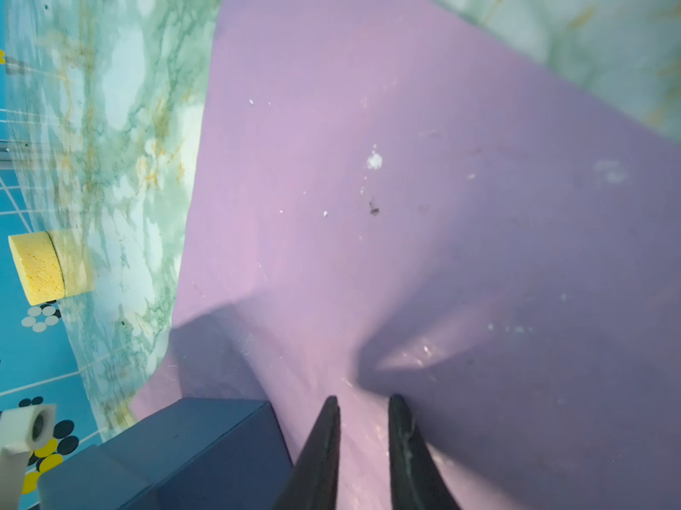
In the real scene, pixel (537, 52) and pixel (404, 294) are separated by 0.063m, point to point.
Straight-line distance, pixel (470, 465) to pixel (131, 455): 0.148m.
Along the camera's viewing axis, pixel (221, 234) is 0.147m out.
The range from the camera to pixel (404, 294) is 0.086m.
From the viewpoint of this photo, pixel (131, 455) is 0.141m away.
